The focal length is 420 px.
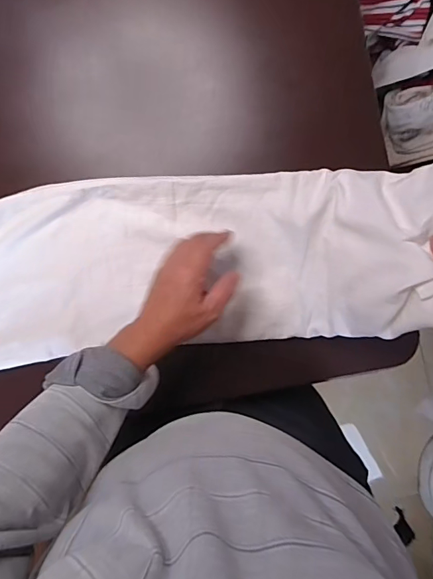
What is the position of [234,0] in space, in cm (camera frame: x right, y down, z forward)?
(2.8, -43.6, 57.9)

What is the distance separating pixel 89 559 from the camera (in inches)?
10.99

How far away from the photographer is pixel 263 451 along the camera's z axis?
0.375 metres

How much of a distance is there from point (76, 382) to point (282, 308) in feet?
0.929

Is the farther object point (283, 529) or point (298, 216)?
point (298, 216)

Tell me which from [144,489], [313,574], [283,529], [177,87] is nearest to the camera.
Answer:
[313,574]

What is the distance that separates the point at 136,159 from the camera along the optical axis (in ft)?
2.047

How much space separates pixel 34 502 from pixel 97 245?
33.1 cm

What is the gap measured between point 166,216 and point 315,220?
20.9cm

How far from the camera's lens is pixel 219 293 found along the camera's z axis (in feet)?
1.590

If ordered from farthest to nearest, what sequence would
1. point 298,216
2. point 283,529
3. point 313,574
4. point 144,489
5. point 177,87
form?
1. point 177,87
2. point 298,216
3. point 144,489
4. point 283,529
5. point 313,574

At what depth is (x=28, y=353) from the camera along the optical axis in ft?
2.091

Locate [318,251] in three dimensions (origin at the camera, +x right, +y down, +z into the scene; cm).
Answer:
(14.1, -5.7, 56.0)

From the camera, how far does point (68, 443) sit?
41.1cm

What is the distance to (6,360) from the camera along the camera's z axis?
640 millimetres

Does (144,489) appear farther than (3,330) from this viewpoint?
No

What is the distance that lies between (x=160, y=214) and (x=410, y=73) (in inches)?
22.52

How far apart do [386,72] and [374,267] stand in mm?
521

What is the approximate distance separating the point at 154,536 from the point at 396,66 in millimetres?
847

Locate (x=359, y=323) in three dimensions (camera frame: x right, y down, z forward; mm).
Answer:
(177, 35, 509)

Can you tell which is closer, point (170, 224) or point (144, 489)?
point (144, 489)

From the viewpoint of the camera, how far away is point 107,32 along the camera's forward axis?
587mm

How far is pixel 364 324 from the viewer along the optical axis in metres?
0.499
